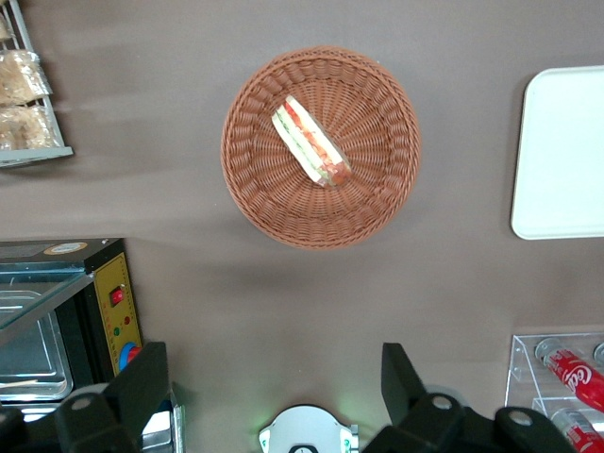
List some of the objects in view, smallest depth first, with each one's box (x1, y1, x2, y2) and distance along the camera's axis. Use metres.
1. plastic-wrapped bread: [272, 95, 352, 187], 0.480 m
2. plastic-wrapped bread: [0, 50, 51, 106], 0.531 m
3. gray wire rack: [0, 0, 74, 169], 0.544 m
4. plastic-wrapped bread: [0, 106, 59, 150], 0.544 m
5. brown wicker basket: [221, 46, 421, 249], 0.557 m
6. red soda bottle: [535, 338, 604, 412], 0.569 m
7. red soda bottle: [551, 409, 604, 453], 0.585 m
8. clear plastic tray: [0, 311, 73, 402], 0.591 m
9. white tray: [512, 66, 604, 240], 0.597 m
10. clear plastic tray: [505, 333, 604, 433], 0.701 m

